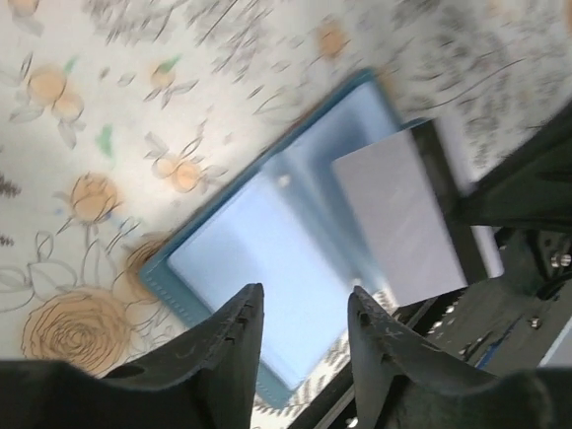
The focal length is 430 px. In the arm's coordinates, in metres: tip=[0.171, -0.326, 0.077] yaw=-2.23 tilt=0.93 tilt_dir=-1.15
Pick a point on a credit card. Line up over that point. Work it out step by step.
Credit card: pixel (397, 212)
Spot straight below the gripper: (242, 273)
Gap right in the image: about 0.059 m
Gap up in the image: about 0.028 m
Image right, in the arm's axes = (cos(yaw), sin(yaw)) = (cos(-2.23), sin(-2.23)) = (-0.612, -0.790)
Image up, in the arm's axes = (-sin(yaw), cos(yaw)) = (0.790, -0.612)
Move = gap right * image right + gap up * image up = 0.059 * (-0.612, -0.790) + 0.028 * (0.790, -0.612) = (-0.014, -0.064) m
New position = tip + move = (0.171, -0.326) + (-0.014, -0.064) = (0.157, -0.390) m
Distance to move = sqrt((-0.014)^2 + (-0.064)^2) = 0.066 m
Lined up before moving (within 0.02 m)? 0.066 >= 0.02, so no
